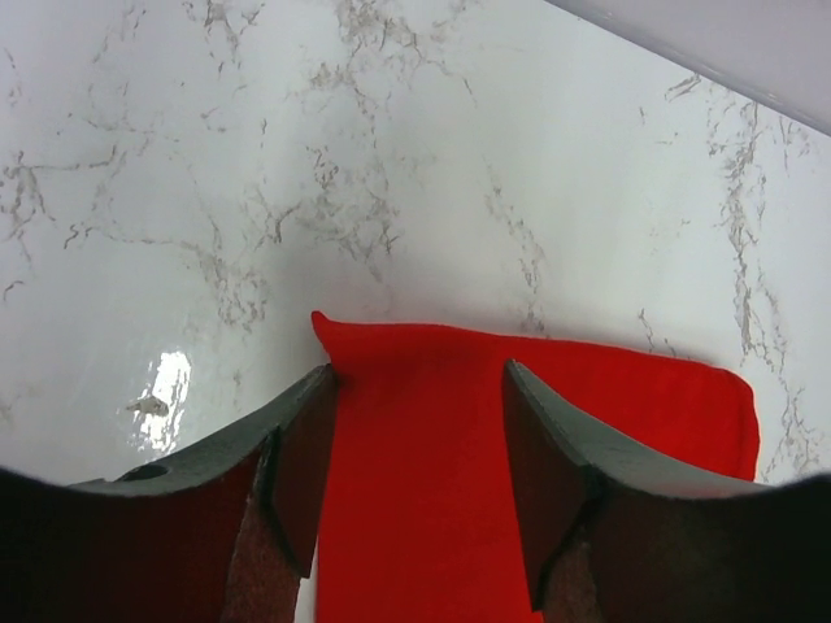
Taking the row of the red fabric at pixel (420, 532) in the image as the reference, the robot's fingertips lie above it.
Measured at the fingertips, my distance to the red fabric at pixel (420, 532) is 6.6 cm.
